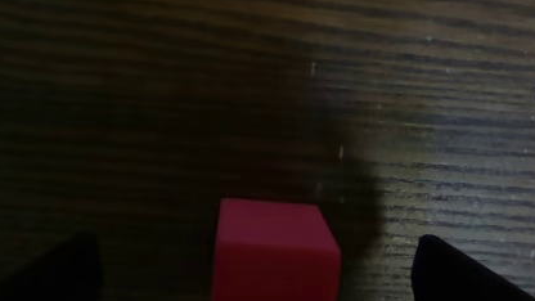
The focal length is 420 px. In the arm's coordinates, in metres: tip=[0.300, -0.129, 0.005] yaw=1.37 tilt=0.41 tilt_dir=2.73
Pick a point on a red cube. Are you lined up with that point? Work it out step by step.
Red cube: pixel (274, 284)
Where the gripper would land: (252, 260)
Error right in the image ~ 0.004 m
Error up in the image ~ 0.000 m
Image right, in the arm's axes = (cos(yaw), sin(yaw)) = (cos(1.37), sin(1.37)) = (0.199, 0.980)
Image up, in the arm's axes = (-sin(yaw), cos(yaw)) = (-0.980, 0.199)
Move = error right * image right + error up * image up = 0.004 * (0.199, 0.980) + 0.000 * (-0.980, 0.199) = (0.001, 0.004) m
New position = tip + move = (0.300, -0.129) + (0.001, 0.004) = (0.301, -0.125) m
Length of the move = sqrt(0.001**2 + 0.004**2) = 0.004 m
Lined up (within 0.02 m)? 0.004 < 0.02, so yes
